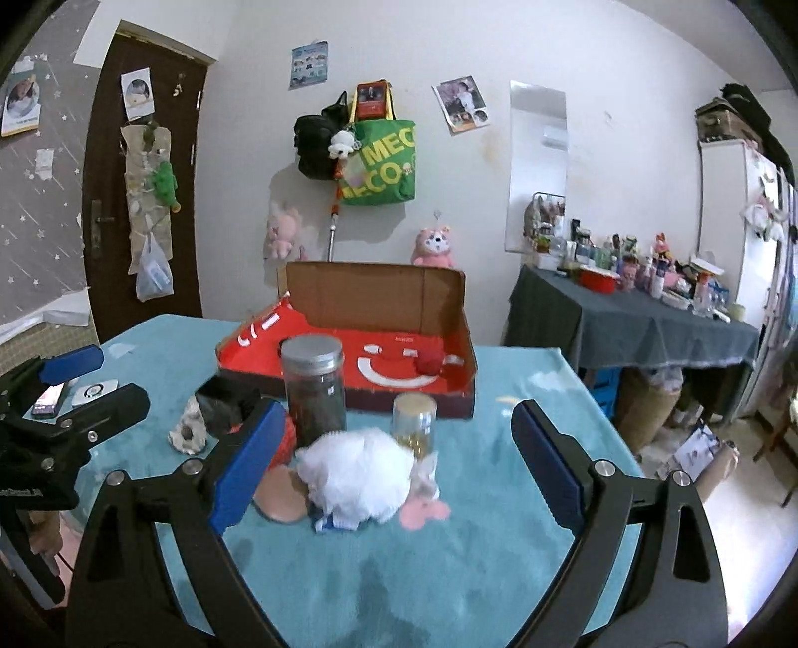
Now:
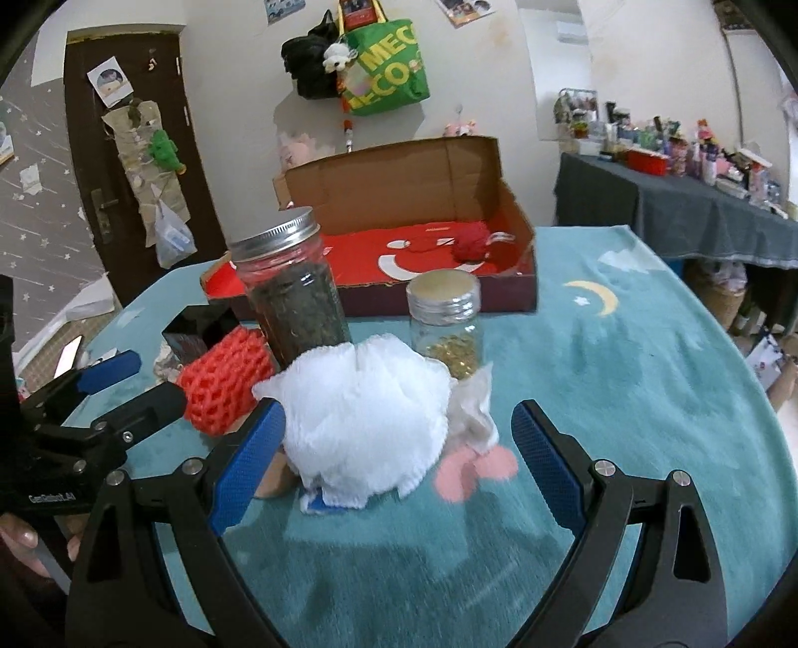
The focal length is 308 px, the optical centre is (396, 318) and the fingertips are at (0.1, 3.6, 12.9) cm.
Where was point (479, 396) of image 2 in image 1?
[429, 469]
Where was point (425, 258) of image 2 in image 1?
[394, 366]
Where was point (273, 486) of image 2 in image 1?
[297, 515]
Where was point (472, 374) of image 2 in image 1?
[425, 456]
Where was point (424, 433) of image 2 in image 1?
[398, 488]
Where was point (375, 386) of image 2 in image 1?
[375, 459]
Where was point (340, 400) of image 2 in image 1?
[356, 464]
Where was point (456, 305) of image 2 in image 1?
[421, 417]
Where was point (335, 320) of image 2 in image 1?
[341, 414]
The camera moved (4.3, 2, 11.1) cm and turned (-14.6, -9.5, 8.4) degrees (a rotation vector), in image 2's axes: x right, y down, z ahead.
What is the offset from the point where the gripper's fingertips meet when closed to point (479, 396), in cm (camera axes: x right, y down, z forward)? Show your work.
In image 1: (429, 469)
Lens distortion: too large to triangulate
Depth by eye ~ 16.3 cm
Right of the camera ~ 4.6 cm
Down from the camera ~ 4.3 cm
Offset = (right, down, depth) - fingertips = (4.6, 4.3, 16.3) - (0.1, 3.6, 12.9) = (4.5, 0.7, 3.4) cm
Between the fingers? no
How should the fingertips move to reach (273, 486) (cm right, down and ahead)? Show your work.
In image 1: (297, 515)
Lens distortion: large, but it mostly cancels out here
With the camera's turn undone = (297, 515) rotated by (14.6, 9.5, -8.4) degrees = (379, 421)
Shift in x = 379 - 273 = 106 px
Pixels from centre = 379 - 396 = -17 px
Depth = (focal length * move right - pixels from centre * move ahead) / shift = (308 * 4.3 - (-17) * 11.1) / 106 = (1324.4 - (-188.7)) / 106 = 1513.1 / 106 = 14.3 cm
Right of the camera ~ -6.8 cm
Down from the camera ~ 9.4 cm
Offset = (right, down, depth) - fingertips = (-6.8, 9.4, 14.3) - (0.1, 3.6, 12.9) = (-6.9, 5.8, 1.4) cm
Between the fingers? no
